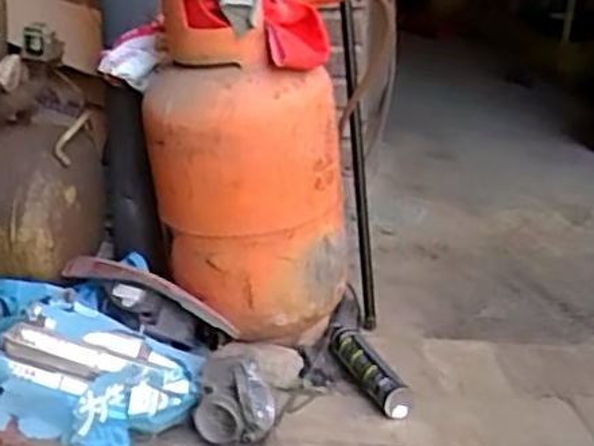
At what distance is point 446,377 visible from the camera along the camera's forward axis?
1288 mm

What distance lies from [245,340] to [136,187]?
375mm

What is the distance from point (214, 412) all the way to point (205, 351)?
146 millimetres

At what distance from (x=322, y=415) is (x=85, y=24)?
35.35 inches

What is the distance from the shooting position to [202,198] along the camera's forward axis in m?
1.16

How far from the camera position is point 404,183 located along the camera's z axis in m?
1.72

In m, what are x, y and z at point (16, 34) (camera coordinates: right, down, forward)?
(-0.590, -0.399, 1.567)

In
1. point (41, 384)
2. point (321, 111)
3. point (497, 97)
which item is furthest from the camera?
point (497, 97)

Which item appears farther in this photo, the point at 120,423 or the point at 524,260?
the point at 524,260

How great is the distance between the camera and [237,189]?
114.6cm

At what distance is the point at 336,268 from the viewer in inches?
49.62

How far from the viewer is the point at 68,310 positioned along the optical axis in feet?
3.60

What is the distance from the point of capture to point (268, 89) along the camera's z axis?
3.645ft

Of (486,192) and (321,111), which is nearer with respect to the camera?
(321,111)

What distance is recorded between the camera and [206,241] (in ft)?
3.96

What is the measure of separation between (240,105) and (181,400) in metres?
0.43

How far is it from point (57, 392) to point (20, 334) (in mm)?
96

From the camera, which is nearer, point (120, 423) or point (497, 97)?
point (120, 423)

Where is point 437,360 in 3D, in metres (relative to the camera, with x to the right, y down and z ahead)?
(0.233, 0.231, 1.332)

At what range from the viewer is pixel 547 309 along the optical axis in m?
1.45

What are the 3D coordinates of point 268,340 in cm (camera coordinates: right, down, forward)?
(-4.8, 19.4, 127.8)

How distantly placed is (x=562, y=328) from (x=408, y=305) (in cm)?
26.0

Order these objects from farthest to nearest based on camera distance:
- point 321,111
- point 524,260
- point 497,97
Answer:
point 497,97, point 524,260, point 321,111
